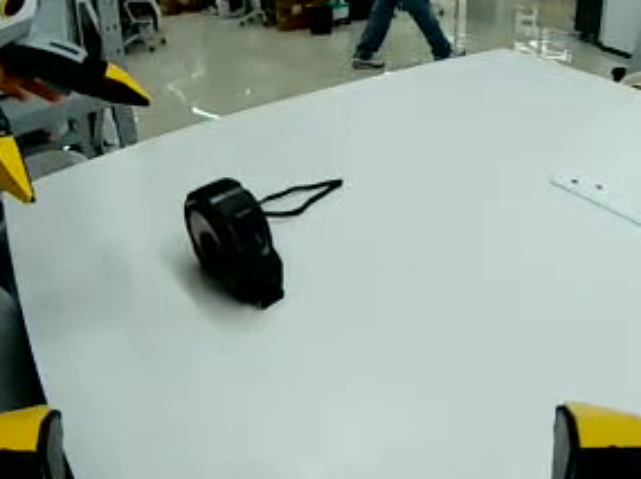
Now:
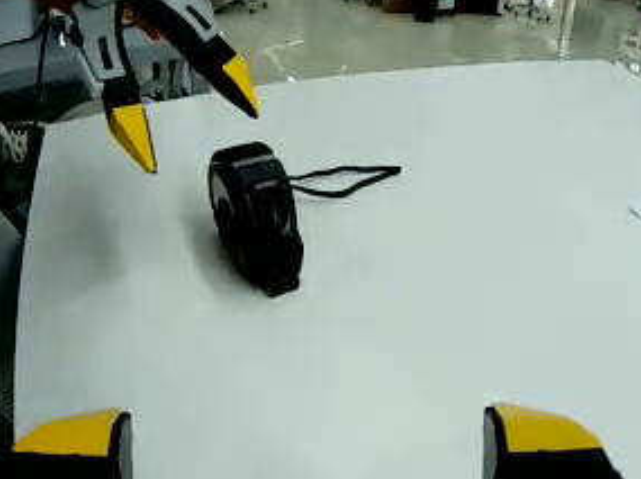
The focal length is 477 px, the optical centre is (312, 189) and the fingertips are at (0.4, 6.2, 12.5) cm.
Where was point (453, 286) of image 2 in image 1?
[413, 274]
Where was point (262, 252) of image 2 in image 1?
[248, 273]
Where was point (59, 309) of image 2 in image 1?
[75, 357]
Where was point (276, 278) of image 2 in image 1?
[266, 293]
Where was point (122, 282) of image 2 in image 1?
[122, 323]
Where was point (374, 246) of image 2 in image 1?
[337, 252]
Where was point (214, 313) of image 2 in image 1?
[210, 335]
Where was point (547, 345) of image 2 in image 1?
[505, 308]
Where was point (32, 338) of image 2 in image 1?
[56, 390]
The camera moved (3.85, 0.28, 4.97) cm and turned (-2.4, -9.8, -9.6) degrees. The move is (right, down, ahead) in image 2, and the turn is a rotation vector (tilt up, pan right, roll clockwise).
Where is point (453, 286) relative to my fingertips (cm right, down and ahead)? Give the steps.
Same point in image 1: (413, 274)
Lens distortion: too large to triangulate
Estimated depth ≈ 33.8 cm
Right of the camera ≈ 10.5 cm
Down from the camera ≈ 7.2 cm
Offset = (right, down, depth) − fingertips = (10.5, 7.2, 33.8) − (0.4, 6.2, 12.5) = (10.1, 1.0, 21.3) cm
Between the fingers? no
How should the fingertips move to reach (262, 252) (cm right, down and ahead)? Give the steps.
Same point in image 1: (248, 273)
Lens distortion: small
With the camera's turn undone = (248, 273) rotated by (2.4, 9.8, 9.6) degrees = (319, 247)
Disparity in x = 319 − 262 = 57 px
Pixels from centre = 319 − 312 = 7 px
Depth = (focal length × move right − pixels from centre × move ahead) ÷ disparity = (477 × 3.85 − 7 × 4.97) ÷ 57 = (1836.45 − 34.79) ÷ 57 = 1801.66 ÷ 57 = 31.6 cm
Right of the camera = (x − centre x) × depth ÷ focal length = (262 − 312) × 31.6 ÷ 477 = -3.3 cm
Down from the camera = (y − centre y) × depth ÷ focal length = (252 − 189) × 31.6 ÷ 477 = 4.2 cm
Offset = (right, down, depth) − fingertips = (-3.3, 4.2, 31.6) − (0.4, 6.2, 12.5) = (-3.7, -2.0, 19.1) cm
Between the fingers? no
